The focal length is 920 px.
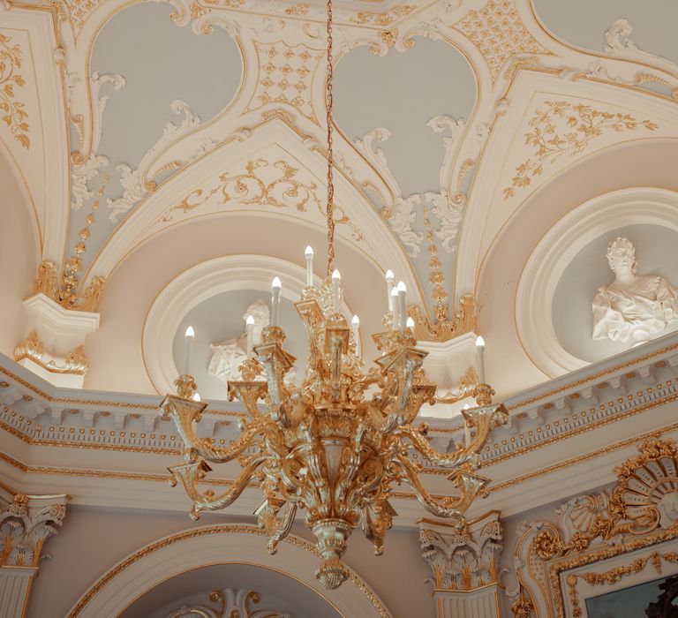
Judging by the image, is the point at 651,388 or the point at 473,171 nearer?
the point at 651,388

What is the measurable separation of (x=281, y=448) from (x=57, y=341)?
176 inches

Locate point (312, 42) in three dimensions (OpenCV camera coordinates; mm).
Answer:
(-257, -2536, 8750)

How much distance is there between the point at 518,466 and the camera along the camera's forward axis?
26.4 ft

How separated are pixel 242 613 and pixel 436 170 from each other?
15.3 feet

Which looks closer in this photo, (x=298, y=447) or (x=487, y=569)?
(x=298, y=447)

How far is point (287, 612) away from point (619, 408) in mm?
3481

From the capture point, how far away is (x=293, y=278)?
9477mm

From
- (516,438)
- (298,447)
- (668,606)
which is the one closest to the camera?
(298,447)

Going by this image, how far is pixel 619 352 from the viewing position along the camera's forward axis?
8125mm

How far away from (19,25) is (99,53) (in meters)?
0.73

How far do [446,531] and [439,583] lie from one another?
1.54ft

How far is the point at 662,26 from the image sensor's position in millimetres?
8047

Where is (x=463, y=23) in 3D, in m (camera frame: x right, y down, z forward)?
(1.16, -2.66, 8.55)

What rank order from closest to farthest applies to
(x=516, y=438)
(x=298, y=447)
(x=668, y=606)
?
(x=298, y=447) → (x=668, y=606) → (x=516, y=438)

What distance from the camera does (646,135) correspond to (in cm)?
866

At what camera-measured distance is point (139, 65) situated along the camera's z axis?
8.68m

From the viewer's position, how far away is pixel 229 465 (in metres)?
8.29

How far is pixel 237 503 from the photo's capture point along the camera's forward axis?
26.6ft

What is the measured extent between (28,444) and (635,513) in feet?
16.7

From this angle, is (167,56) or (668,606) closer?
(668,606)

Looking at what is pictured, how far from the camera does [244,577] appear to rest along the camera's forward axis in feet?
26.7

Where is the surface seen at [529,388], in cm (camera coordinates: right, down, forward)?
(163, 68, 787)
